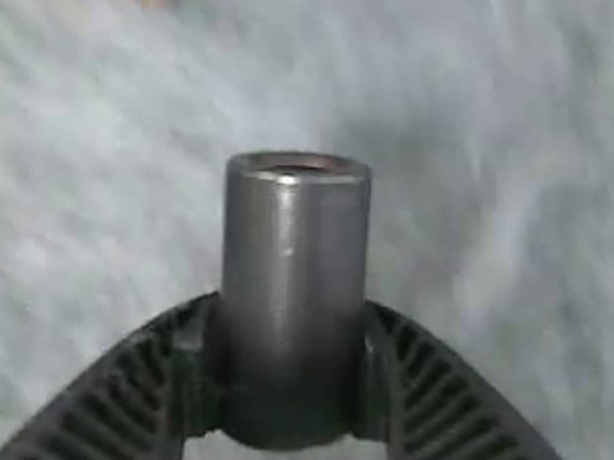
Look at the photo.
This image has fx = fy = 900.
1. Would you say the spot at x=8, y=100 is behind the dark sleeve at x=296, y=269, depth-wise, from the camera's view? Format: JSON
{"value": true}
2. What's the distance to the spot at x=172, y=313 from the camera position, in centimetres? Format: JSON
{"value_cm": 12.1}
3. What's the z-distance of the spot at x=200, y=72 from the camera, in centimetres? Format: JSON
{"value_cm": 15.5}
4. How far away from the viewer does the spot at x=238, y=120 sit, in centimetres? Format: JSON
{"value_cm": 15.5}
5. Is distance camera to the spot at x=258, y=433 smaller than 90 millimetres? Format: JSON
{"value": false}
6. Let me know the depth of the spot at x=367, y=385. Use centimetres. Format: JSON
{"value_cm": 11.9}
